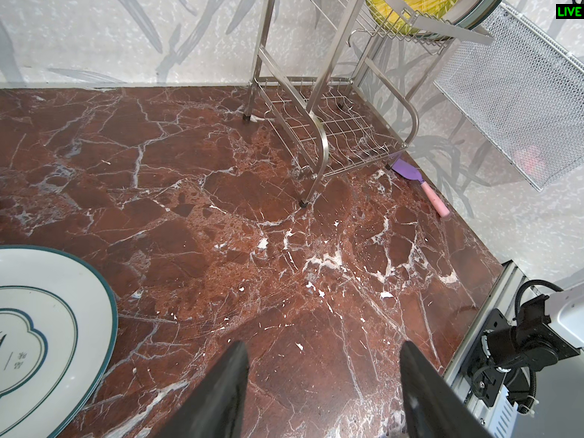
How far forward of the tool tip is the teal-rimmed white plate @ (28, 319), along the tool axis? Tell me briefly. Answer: 0.129 m in the pointing direction.
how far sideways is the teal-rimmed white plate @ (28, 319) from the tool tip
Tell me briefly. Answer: About 0.309 m to the left.
